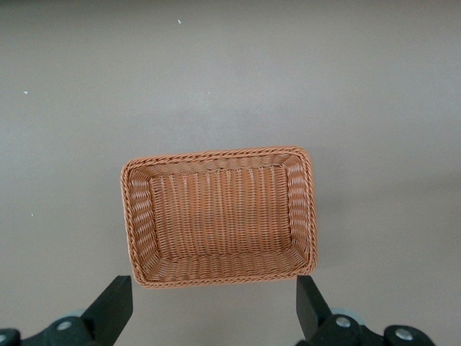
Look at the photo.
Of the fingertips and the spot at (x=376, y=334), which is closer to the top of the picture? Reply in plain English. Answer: The fingertips are closer to the top edge than the spot at (x=376, y=334).
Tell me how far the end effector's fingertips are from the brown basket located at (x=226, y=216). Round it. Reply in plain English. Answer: Something like 40 cm.
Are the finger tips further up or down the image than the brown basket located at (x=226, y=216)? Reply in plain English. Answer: The finger tips are further down in the image.
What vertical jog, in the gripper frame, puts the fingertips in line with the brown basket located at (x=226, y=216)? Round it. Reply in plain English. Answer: The gripper should go 5 cm down.
